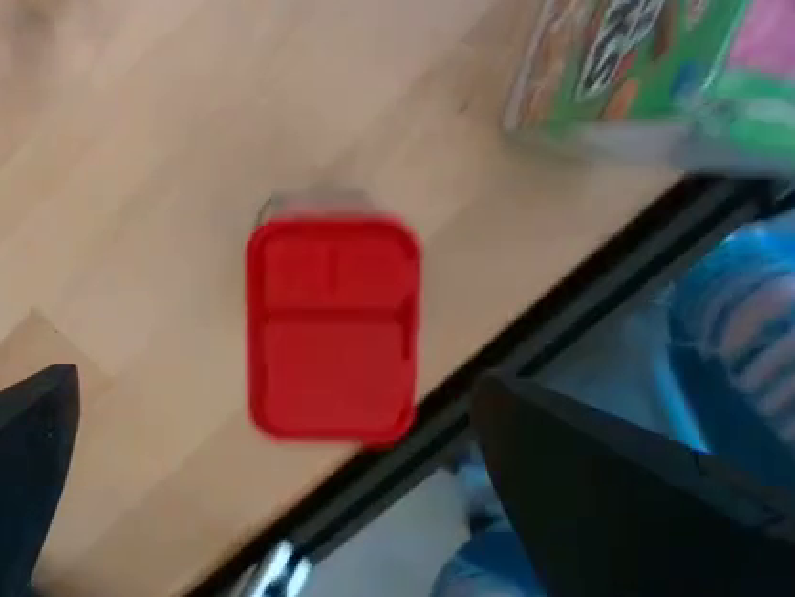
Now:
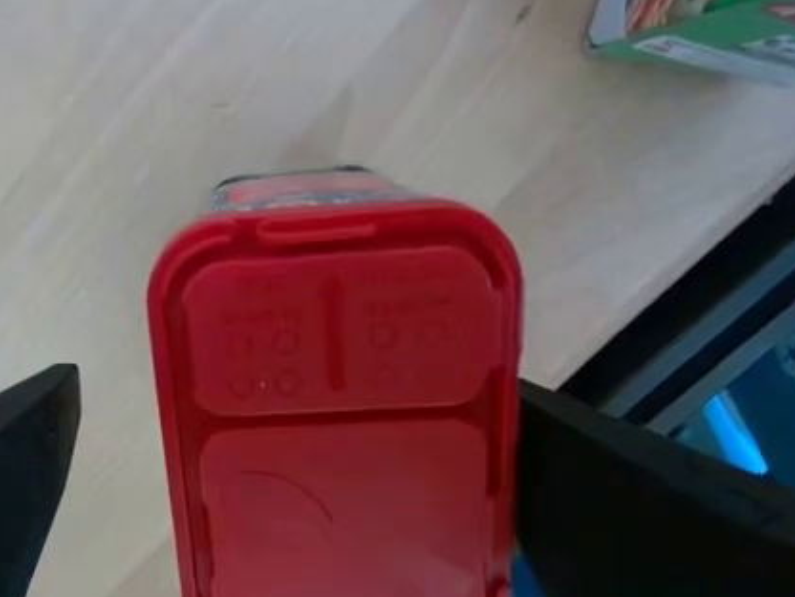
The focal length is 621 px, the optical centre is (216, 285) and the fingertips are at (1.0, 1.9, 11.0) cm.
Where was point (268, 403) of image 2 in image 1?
[300, 303]
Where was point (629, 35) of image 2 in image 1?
[517, 130]
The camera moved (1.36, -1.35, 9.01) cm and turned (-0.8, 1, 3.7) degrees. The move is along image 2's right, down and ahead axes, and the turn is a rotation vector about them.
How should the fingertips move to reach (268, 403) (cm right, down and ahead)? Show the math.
In image 1: (300, 303)
Lens distortion: small
With the camera's turn undone = (300, 303) rotated by (0.8, -1, -3.7) degrees = (290, 289)
Disparity in y = 289 − 403 = -114 px
Pixels from centre = 289 − 285 = 4 px
Depth = (focal length × move down − pixels from centre × move ahead) ÷ disparity = (621 × (-1.35) − 4 × 9.01) ÷ (-114) = (-838.35 − 36.04) ÷ (-114) = -874.39 ÷ (-114) = 7.7 cm
Right of the camera = (x − centre x) × depth ÷ focal length = (268 − 216) × 7.7 ÷ 621 = 0.6 cm
Down from the camera = (y − centre y) × depth ÷ focal length = (403 − 285) × 7.7 ÷ 621 = 1.5 cm
From the fingertips = (right, down, depth) − fingertips = (0.6, 1.5, 7.7) − (1.0, 1.9, 11.0) = (-0.4, -0.4, -3.3) cm
Between the fingers? maybe
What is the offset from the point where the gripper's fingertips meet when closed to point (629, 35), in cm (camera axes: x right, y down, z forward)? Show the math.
In image 1: (517, 130)
Lens distortion: small
With the camera's turn undone = (517, 130) rotated by (0.8, -1, -3.7) degrees = (494, 103)
Disparity in x = 494 − 629 = -135 px
Pixels from centre = 494 − 216 = 278 px
Depth = (focal length × move right − pixels from centre × move ahead) ÷ disparity = (621 × 1.36 − 278 × 9.01) ÷ (-135) = (844.56 − 2504.78) ÷ (-135) = -1660.22 ÷ (-135) = 12.3 cm
Right of the camera = (x − centre x) × depth ÷ focal length = (629 − 216) × 12.3 ÷ 621 = 8.2 cm
Down from the camera = (y − centre y) × depth ÷ focal length = (35 − 285) × 12.3 ÷ 621 = -5.0 cm
From the fingertips = (right, down, depth) − fingertips = (8.2, -5.0, 12.3) − (1.0, 1.9, 11.0) = (7.2, -6.9, 1.3) cm
Between the fingers? no
